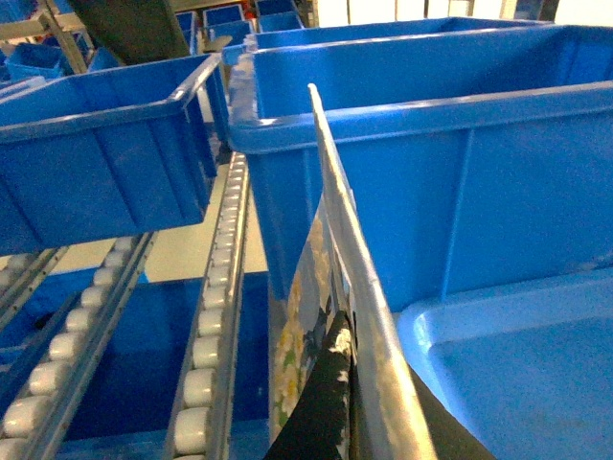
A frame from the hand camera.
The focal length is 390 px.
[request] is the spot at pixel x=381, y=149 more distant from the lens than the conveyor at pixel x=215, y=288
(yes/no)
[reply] no
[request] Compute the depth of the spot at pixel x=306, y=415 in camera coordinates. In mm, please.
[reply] roughly 66 mm
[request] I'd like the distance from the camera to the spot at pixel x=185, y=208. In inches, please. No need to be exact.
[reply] roughly 21 in
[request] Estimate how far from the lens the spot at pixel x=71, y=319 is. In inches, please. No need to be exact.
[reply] roughly 16 in
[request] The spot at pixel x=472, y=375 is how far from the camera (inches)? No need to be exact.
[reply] roughly 11 in
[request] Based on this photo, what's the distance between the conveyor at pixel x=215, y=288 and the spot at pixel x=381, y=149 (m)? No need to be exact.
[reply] roughly 0.26 m
